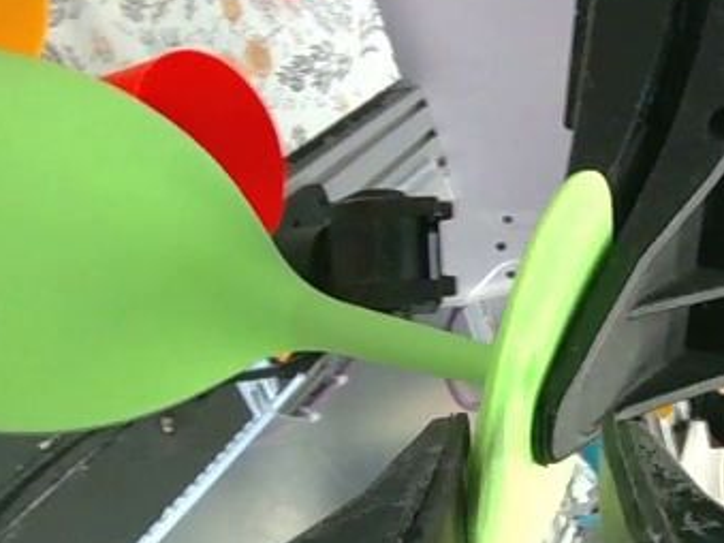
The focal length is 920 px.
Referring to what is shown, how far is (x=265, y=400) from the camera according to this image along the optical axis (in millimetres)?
655

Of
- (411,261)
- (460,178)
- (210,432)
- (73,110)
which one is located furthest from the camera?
(460,178)

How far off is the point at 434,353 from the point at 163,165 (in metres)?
0.062

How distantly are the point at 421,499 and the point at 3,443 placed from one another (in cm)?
43.6

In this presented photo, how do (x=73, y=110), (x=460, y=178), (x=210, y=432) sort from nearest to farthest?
(x=73, y=110) → (x=210, y=432) → (x=460, y=178)

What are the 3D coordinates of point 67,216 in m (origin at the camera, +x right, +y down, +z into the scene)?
(-0.050, -0.009, 0.177)

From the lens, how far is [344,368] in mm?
736

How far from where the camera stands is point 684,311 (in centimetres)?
21.1

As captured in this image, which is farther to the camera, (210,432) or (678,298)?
(210,432)

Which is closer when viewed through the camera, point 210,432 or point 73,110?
point 73,110

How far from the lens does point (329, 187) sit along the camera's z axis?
2.479 feet

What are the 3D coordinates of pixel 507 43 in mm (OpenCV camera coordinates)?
(135, -208, 841)

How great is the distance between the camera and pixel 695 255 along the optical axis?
0.207 meters

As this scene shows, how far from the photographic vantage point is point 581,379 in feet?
0.563

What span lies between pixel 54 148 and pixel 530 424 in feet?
0.326

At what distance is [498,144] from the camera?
0.893 meters

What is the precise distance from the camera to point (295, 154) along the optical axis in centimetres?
73.0

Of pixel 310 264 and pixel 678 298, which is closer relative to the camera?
pixel 678 298

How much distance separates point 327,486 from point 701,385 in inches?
20.58

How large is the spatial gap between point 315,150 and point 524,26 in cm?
23.4

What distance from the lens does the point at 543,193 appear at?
2.935 ft

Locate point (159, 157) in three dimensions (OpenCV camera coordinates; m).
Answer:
(-0.037, -0.021, 0.186)

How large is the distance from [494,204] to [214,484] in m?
0.441
